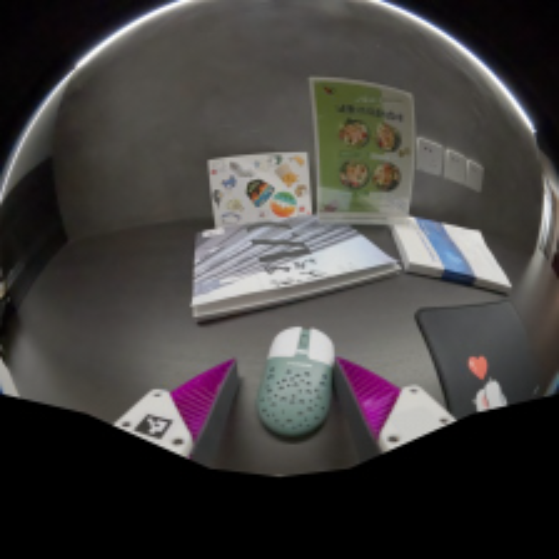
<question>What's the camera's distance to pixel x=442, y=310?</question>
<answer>24.3 centimeters</answer>
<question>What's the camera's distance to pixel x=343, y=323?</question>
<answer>24.5 centimeters</answer>
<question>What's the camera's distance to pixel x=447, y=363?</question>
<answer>17.8 centimeters</answer>
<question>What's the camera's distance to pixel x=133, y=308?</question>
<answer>26.2 centimeters</answer>
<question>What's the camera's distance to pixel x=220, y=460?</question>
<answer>12.4 centimeters</answer>
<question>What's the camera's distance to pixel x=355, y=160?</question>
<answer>35.5 centimeters</answer>
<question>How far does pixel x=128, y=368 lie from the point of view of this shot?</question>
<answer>18.6 centimeters</answer>
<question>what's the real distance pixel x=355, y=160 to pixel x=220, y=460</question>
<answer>47.8 centimeters</answer>
